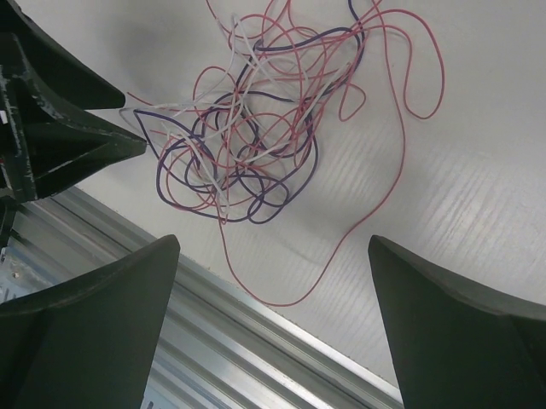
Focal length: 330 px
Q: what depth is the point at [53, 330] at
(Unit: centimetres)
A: 6.6 cm
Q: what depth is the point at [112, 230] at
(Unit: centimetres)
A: 30.0 cm
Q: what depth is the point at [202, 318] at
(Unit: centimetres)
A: 27.9 cm
